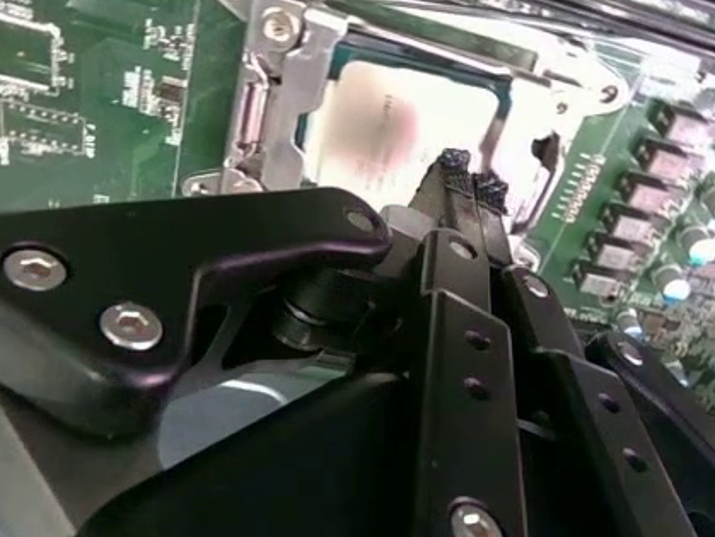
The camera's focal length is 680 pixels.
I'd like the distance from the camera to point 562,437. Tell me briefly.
About 88 millimetres.

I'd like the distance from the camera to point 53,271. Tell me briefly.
About 75 millimetres.

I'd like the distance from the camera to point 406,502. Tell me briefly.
About 65 millimetres.

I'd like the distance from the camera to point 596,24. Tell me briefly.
About 153 millimetres.

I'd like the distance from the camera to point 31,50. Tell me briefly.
About 163 millimetres.

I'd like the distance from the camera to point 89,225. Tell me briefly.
About 83 millimetres.

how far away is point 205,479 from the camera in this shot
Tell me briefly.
Point 205,479 sits about 65 millimetres away.

